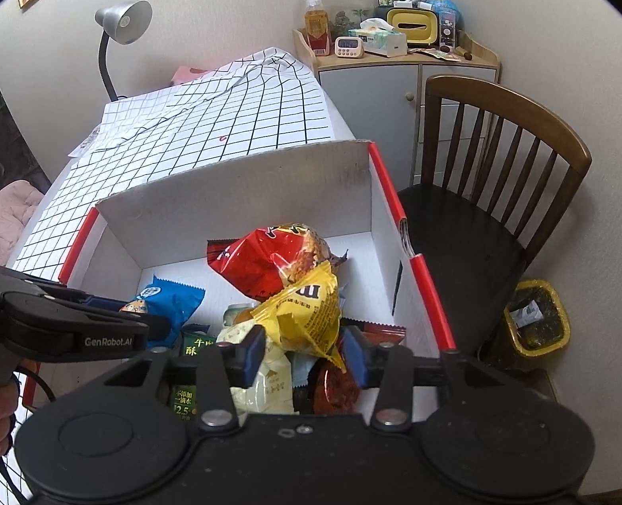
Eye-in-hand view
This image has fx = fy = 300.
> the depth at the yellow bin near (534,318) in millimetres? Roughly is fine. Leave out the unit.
704
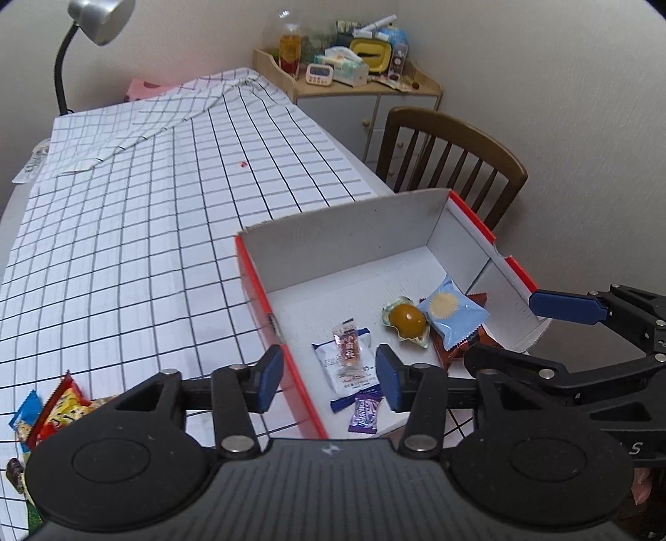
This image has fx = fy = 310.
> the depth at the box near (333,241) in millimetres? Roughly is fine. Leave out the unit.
360
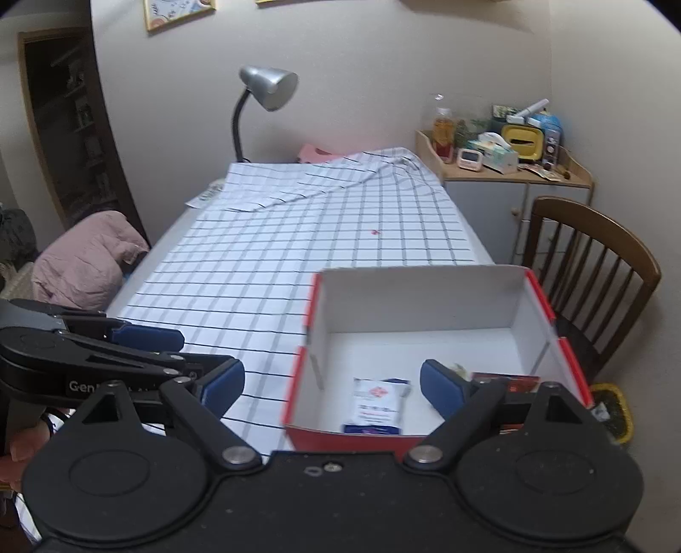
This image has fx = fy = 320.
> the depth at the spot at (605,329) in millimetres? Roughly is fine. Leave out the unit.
717
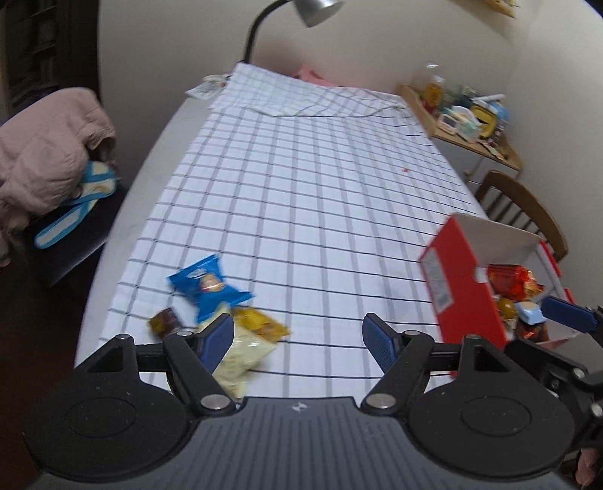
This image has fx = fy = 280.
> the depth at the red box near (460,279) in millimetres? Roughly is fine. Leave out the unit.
336
